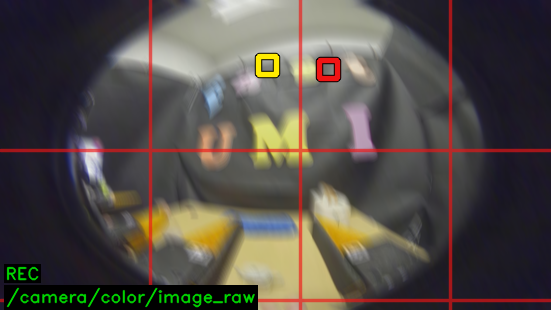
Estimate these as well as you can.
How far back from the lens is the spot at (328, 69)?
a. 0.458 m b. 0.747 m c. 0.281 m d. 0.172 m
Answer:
b
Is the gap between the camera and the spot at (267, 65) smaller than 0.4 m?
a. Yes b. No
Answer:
b
